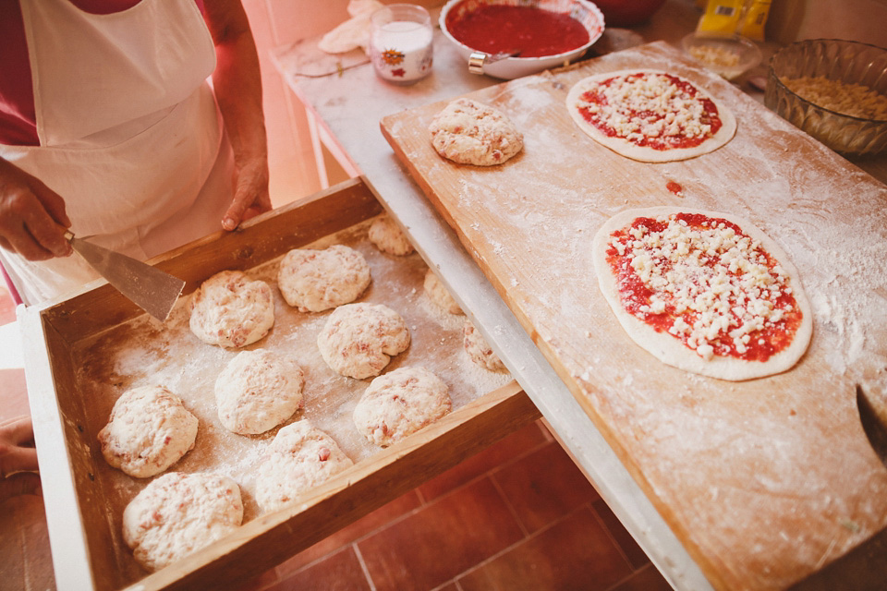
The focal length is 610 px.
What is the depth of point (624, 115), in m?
0.75
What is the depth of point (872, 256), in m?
0.61
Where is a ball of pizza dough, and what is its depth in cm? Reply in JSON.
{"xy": [180, 516], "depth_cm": 55.6}
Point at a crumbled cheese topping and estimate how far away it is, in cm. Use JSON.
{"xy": [706, 283], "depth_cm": 59.6}
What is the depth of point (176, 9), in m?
0.66
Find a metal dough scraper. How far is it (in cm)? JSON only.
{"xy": [132, 278], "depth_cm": 64.5}
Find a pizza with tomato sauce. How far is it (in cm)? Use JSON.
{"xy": [703, 292], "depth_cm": 58.8}
